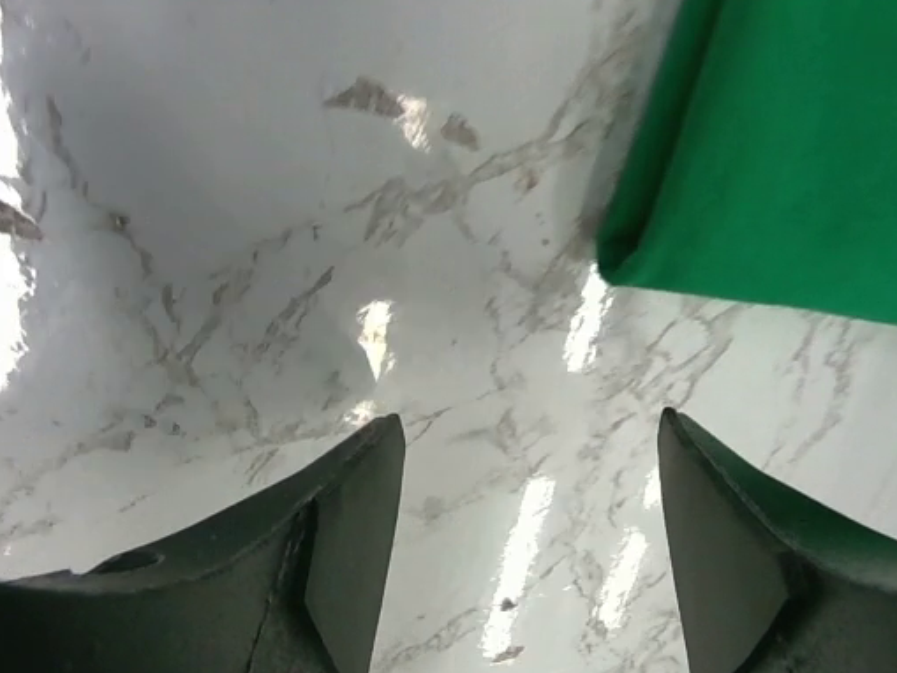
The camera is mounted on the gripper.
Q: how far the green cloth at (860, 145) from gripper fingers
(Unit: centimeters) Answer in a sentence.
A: Measured at the fingertips, my distance to the green cloth at (860, 145) is 10.7cm.
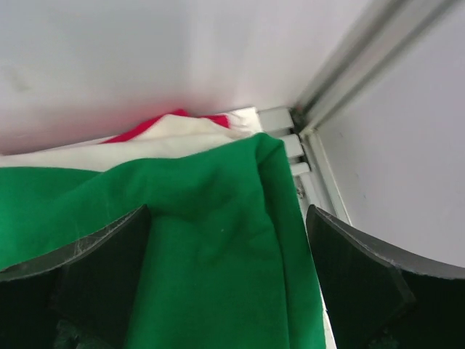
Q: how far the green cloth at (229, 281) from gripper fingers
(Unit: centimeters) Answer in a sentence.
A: Measured at the fingertips, my distance to the green cloth at (229, 281) is 3.3cm.
